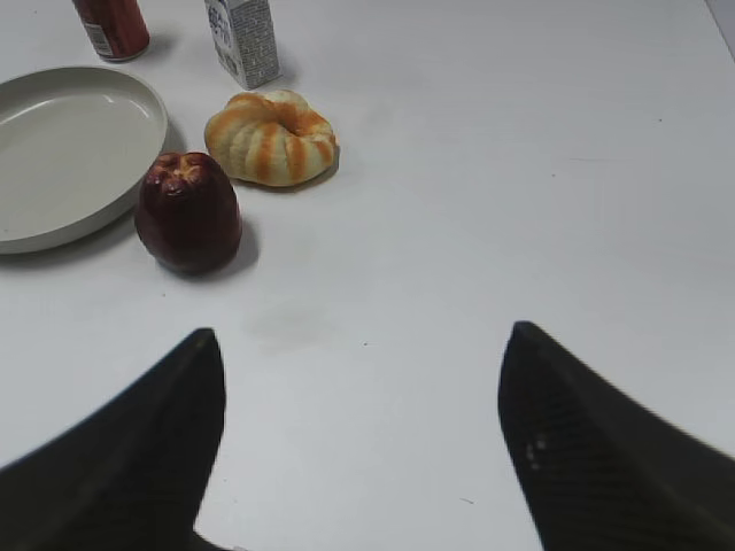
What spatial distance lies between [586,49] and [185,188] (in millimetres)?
399

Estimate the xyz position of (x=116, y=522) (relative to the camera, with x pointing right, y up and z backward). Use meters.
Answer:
(-0.032, -0.034, -0.071)

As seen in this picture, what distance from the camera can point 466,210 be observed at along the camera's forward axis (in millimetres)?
414

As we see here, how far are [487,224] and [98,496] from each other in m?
0.362

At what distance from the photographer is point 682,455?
73 mm

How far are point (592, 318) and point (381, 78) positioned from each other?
0.295 metres

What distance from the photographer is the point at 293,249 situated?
1.307 feet

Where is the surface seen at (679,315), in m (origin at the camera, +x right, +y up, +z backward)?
(0.192, -0.038, -0.353)

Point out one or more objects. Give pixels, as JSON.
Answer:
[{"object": "plate", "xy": [36, 224]}]

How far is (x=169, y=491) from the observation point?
0.297 ft

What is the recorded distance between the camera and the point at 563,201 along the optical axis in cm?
41.6

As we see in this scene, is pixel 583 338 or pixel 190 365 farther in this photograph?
pixel 583 338

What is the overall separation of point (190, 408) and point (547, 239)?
0.335 meters

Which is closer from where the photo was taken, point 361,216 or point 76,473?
point 76,473

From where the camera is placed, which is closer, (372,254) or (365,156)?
(372,254)

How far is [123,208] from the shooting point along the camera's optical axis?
0.412 metres

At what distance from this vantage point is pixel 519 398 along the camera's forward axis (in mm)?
110

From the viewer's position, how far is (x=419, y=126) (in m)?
0.478
